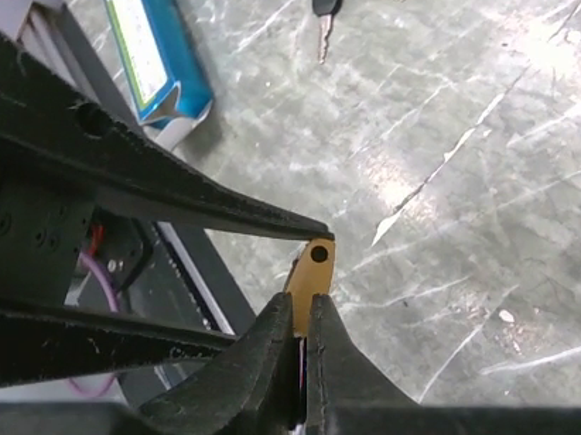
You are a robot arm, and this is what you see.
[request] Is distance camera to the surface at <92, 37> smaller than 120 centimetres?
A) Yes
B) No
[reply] A
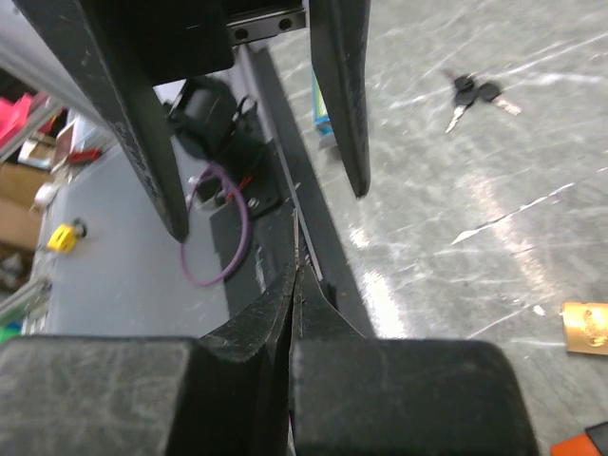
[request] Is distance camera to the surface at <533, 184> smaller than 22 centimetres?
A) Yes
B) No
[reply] B
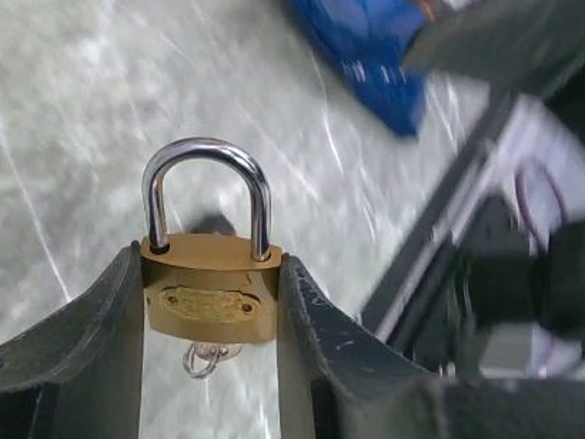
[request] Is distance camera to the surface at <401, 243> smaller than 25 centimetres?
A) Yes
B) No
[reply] B
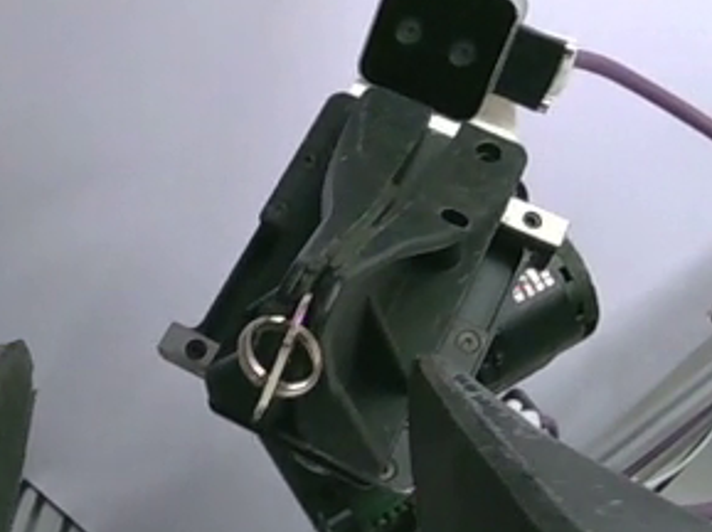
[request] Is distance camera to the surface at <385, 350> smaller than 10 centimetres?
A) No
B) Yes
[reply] A
